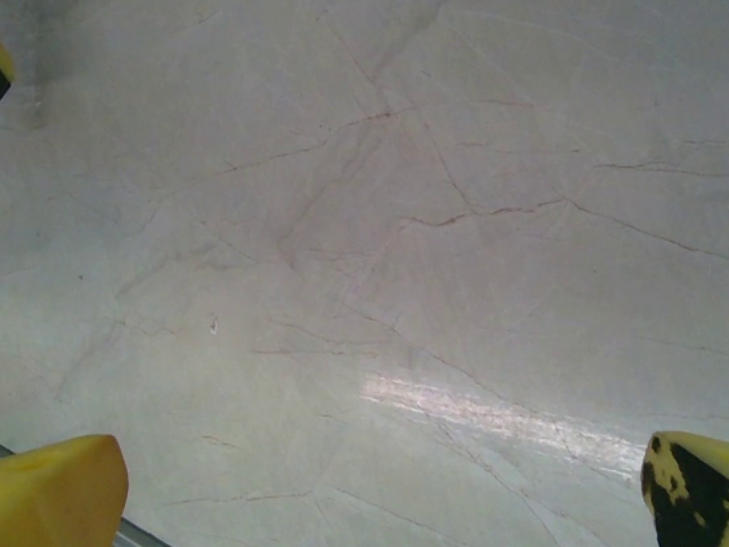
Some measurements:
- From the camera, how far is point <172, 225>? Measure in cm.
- about 31.1 cm
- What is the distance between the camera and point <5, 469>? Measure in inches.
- about 3.1 in
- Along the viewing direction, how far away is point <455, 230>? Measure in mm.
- about 215 mm
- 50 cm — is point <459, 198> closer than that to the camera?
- yes
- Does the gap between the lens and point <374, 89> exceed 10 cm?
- yes
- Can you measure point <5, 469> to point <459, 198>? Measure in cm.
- about 17.3 cm
